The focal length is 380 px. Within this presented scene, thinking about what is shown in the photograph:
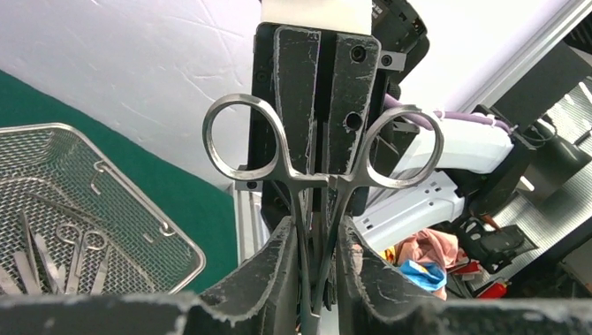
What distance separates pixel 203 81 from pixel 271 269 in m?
0.618

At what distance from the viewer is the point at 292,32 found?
0.180 metres

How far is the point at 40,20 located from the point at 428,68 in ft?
2.078

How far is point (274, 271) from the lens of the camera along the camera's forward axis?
0.090 metres

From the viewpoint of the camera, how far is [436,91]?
737mm

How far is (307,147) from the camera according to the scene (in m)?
0.177

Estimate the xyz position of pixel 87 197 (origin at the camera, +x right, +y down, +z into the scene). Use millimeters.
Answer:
(-256, 37, 488)

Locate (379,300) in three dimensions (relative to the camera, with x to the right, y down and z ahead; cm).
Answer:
(1.5, 2.5, 6.9)

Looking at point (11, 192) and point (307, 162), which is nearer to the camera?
point (307, 162)

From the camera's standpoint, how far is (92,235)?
18.23 inches

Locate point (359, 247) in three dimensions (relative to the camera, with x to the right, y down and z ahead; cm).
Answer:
(1.8, 2.2, 10.6)

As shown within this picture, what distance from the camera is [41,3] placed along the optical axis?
0.568 meters

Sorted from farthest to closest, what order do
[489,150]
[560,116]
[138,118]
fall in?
[560,116] → [138,118] → [489,150]

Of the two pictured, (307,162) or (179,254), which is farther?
(179,254)

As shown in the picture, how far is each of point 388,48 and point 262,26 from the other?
107 mm

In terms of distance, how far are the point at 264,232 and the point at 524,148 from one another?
1.500ft

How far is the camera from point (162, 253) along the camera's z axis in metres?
0.470

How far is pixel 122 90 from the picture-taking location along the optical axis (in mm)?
651

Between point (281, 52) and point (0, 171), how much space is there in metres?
0.423

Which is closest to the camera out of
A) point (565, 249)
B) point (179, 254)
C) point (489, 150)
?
point (489, 150)

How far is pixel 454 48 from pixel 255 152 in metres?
0.605

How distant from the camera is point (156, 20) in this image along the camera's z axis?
604 mm
